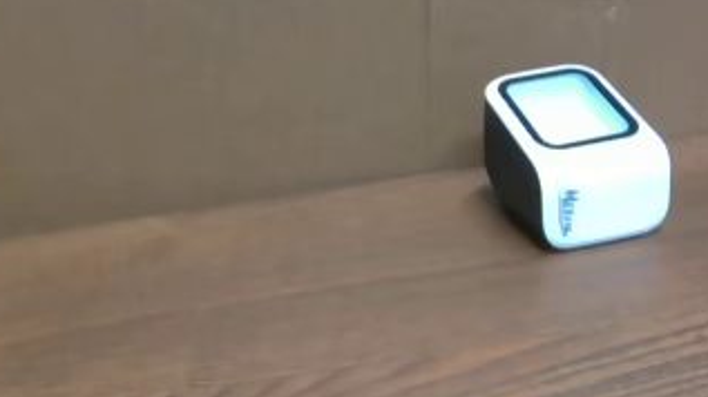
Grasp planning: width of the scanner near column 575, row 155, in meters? 0.113 m
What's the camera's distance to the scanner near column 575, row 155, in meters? 0.459 m
